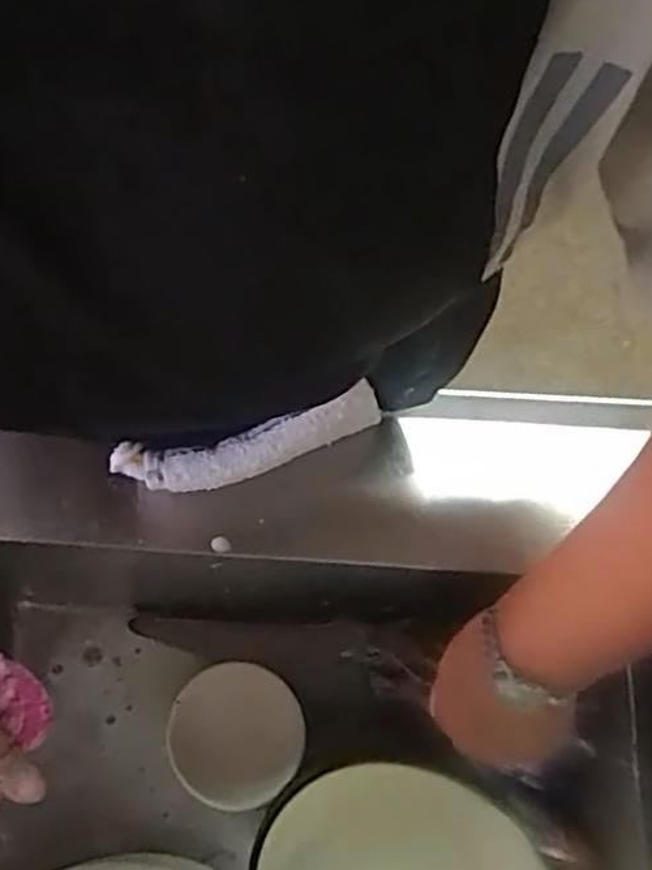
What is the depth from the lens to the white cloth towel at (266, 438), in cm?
39.9
